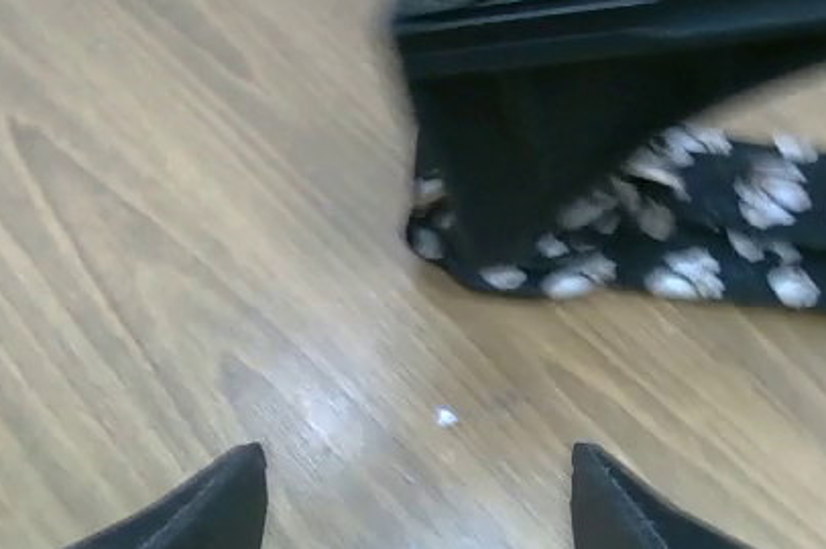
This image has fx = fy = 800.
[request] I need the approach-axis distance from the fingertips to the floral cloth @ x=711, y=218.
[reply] Approximately 10.5 centimeters
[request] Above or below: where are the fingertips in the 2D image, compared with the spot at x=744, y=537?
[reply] Above
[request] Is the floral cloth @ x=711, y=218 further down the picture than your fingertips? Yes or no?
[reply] No
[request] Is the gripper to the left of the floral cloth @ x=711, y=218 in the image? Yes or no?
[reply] Yes
